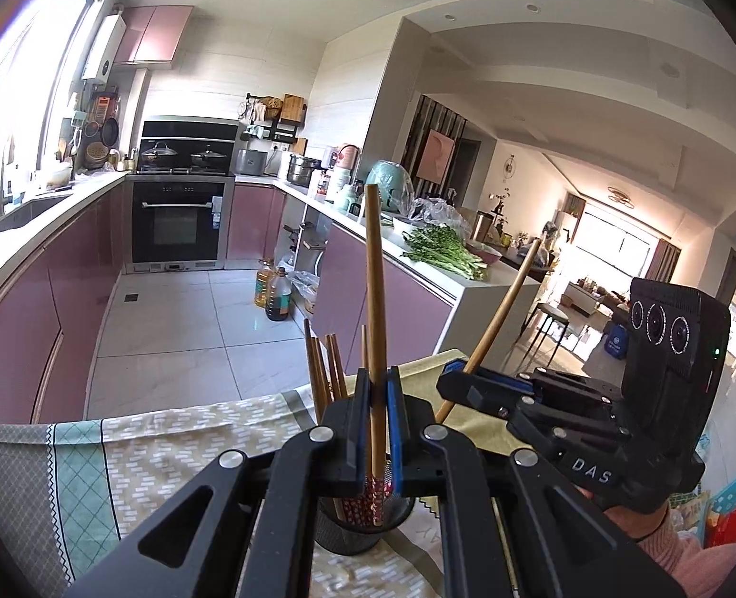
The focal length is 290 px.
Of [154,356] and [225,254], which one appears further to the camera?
[225,254]

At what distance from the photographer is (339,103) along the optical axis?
1.926m

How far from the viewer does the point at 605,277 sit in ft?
15.424

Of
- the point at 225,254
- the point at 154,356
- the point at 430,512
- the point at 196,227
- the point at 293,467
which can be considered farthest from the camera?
the point at 225,254

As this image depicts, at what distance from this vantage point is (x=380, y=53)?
4.876 feet

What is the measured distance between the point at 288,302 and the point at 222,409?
1.580 meters

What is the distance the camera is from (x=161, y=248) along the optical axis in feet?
6.170

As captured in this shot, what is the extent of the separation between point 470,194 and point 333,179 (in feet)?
10.604

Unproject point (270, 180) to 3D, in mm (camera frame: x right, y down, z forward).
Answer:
(-781, -943, 2116)

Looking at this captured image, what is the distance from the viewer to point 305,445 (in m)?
0.073

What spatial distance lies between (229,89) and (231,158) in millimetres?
708

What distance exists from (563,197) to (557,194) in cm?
43.9

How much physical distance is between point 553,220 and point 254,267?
6552 millimetres

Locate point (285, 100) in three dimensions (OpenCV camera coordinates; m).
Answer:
(-0.792, -1.876, 2.242)

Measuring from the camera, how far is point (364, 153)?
173.9 cm

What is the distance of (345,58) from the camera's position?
1840 mm

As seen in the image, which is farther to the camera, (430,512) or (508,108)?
(508,108)

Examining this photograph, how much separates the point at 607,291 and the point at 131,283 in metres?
6.999

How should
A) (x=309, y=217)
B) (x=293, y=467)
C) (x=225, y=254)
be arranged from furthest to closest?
(x=225, y=254) > (x=309, y=217) > (x=293, y=467)

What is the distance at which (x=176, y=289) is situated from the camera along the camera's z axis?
1.826m

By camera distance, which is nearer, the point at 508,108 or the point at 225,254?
the point at 225,254

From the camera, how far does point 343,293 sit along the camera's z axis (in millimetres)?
1383

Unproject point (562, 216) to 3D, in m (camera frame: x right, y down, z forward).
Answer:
(4.701, -2.026, 5.769)
